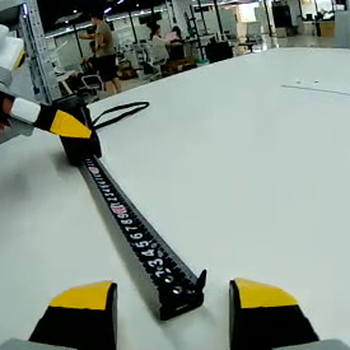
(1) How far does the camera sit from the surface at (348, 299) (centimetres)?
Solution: 10.2 cm
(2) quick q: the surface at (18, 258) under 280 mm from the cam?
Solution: yes
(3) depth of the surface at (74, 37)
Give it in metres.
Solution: 5.073 m
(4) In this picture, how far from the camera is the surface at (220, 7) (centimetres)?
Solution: 501.6 cm
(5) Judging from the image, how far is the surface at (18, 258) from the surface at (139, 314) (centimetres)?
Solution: 12.1 cm
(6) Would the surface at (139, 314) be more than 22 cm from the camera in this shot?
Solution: no
